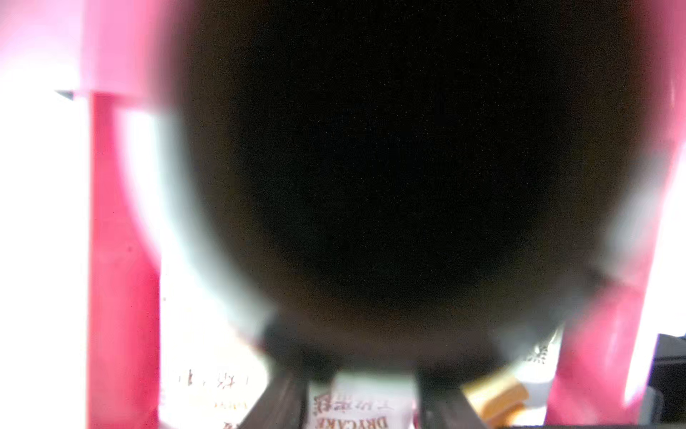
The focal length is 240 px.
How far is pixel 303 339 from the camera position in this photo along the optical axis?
9.6cm

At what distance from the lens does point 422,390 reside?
0.243 feet

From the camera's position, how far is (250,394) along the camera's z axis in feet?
0.285

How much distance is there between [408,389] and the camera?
0.098m

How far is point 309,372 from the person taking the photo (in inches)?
3.84

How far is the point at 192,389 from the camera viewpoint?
0.279 feet
